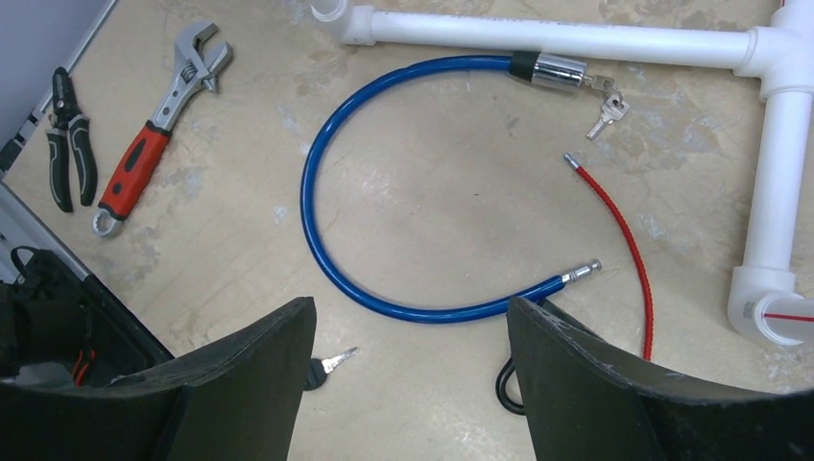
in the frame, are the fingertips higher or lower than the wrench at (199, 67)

In the frame, the fingertips appear lower than the wrench at (199, 67).

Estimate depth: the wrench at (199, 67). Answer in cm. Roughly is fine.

Maybe 43 cm.

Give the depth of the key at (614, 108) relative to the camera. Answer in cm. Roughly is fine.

34 cm.

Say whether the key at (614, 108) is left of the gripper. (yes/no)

no

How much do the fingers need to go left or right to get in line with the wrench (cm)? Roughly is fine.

Best guess: 22 cm to the left.

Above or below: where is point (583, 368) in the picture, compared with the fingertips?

In the picture, point (583, 368) is below the fingertips.

